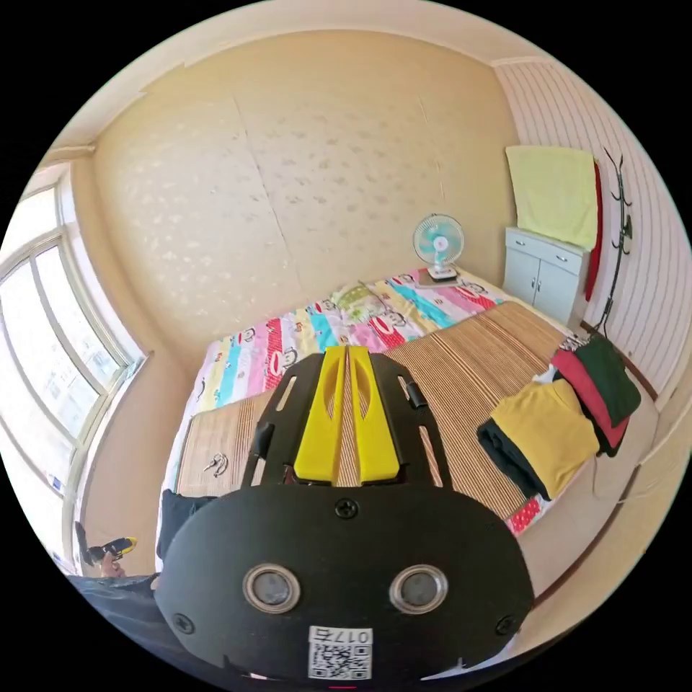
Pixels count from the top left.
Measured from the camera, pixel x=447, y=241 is 1.386 metres away.
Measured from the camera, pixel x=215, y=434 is 0.964 metres away.
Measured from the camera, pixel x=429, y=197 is 1.478 metres away.
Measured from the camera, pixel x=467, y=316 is 1.193 metres away.
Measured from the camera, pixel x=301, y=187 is 1.262 metres away.
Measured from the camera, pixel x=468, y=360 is 0.930 metres away.
